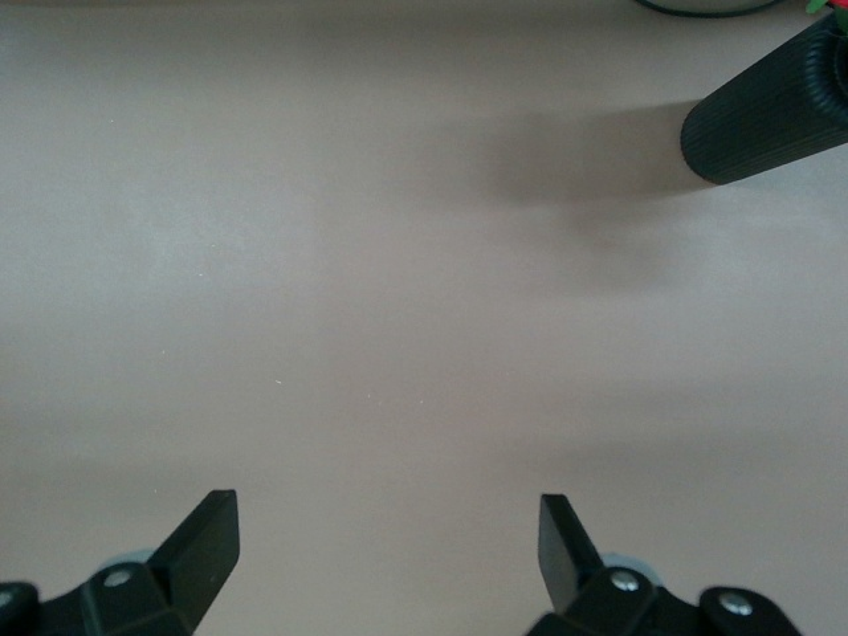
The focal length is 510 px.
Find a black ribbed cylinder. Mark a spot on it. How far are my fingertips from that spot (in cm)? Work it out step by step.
Where the fingertips would meet: pixel (393, 506), depth ≈ 16.4 cm
Black ribbed cylinder: pixel (782, 111), depth ≈ 40.6 cm
Forward = object depth − fingertip depth = 40.6 − 16.4 = 24.2 cm
Right of the fingertips ≈ 29.5 cm
Down from the fingertips ≈ -22.6 cm
Total distance = √(forward² + right² + down²) = √(24.2² + 29.5² + (-22.6)²) = 44.3 cm
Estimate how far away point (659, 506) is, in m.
0.583
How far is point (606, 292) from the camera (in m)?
0.566
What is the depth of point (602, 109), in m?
0.553
